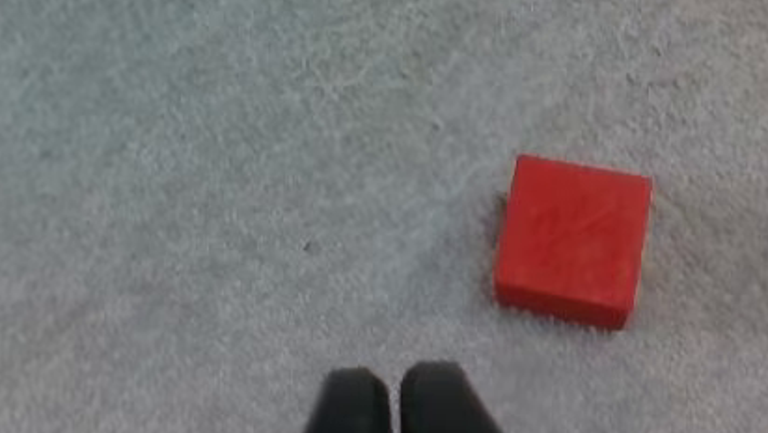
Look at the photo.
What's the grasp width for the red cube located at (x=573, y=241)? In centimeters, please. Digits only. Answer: 4.0
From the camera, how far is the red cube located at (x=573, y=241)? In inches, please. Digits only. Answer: 12.8
